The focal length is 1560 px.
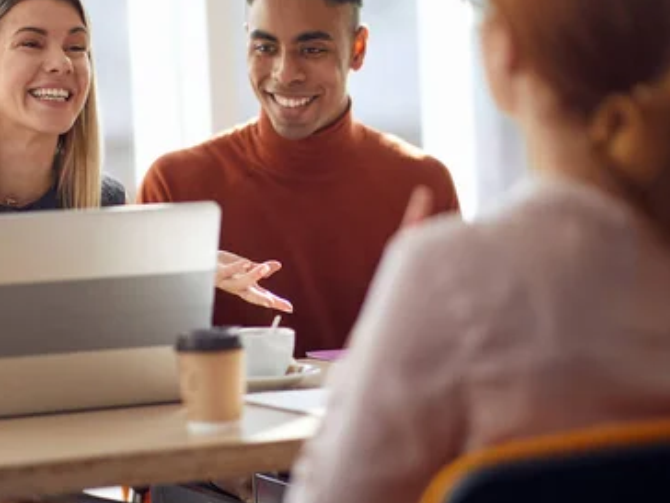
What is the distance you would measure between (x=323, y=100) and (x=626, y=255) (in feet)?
6.60

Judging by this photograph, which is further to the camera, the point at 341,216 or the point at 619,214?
the point at 341,216

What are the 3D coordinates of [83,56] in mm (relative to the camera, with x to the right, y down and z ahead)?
(-459, -357, 2833)

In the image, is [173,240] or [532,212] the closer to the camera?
[532,212]

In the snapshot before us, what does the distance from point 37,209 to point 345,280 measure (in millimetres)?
670

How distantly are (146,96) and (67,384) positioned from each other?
9.17 ft

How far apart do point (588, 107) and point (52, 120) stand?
5.21ft

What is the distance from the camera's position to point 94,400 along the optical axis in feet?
6.05

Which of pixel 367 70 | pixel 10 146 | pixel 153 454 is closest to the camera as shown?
pixel 153 454

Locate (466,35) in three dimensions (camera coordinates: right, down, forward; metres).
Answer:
(0.41, -0.67, 4.90)

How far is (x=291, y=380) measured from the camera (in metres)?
2.04

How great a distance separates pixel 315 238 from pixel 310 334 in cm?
20

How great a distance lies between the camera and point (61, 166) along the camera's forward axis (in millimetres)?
2739

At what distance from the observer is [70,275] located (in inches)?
69.7

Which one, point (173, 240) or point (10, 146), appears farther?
point (10, 146)

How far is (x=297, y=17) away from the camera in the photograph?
317 centimetres

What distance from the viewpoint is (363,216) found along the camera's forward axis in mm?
3105

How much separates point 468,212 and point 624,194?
3.81 metres

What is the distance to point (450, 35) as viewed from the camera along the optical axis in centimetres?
490

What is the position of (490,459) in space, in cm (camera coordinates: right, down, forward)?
(10, 14, 102)

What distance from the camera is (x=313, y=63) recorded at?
3.16 m

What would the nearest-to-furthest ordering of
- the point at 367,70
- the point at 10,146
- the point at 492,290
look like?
1. the point at 492,290
2. the point at 10,146
3. the point at 367,70

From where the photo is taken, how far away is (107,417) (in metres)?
1.79
